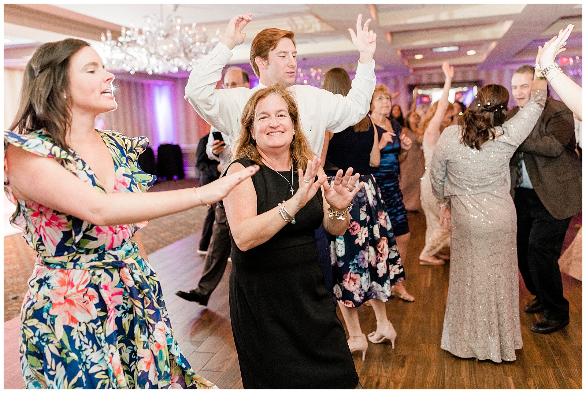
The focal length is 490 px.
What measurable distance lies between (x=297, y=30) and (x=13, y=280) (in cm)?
580

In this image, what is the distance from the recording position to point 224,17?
26.2 feet

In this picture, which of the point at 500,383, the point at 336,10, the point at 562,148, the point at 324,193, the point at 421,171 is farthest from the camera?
the point at 421,171

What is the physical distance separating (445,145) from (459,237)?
52 cm

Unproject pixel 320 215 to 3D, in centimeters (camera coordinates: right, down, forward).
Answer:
(10, 7, 182)

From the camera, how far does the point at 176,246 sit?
586 centimetres

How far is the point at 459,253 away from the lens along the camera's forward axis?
9.09ft

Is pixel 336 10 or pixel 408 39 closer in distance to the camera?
pixel 336 10

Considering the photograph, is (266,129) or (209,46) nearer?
(266,129)

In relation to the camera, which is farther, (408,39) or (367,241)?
(408,39)

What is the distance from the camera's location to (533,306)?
3428mm

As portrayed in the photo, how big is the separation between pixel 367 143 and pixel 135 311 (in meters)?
1.90

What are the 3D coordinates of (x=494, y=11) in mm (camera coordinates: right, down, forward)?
(2676, -2464, 6547)

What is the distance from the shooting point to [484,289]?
269 cm

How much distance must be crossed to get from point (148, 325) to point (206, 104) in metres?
1.04

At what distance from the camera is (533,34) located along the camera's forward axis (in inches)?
313

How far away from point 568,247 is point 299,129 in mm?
3470

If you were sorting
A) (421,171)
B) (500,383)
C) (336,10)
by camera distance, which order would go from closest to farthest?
1. (500,383)
2. (336,10)
3. (421,171)

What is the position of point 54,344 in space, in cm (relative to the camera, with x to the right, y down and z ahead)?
(-62, 39, 129)

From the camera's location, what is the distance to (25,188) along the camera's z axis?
3.96ft

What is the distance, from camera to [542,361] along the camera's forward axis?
268 centimetres

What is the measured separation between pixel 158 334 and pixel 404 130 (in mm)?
5448

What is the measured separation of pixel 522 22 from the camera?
6898 millimetres
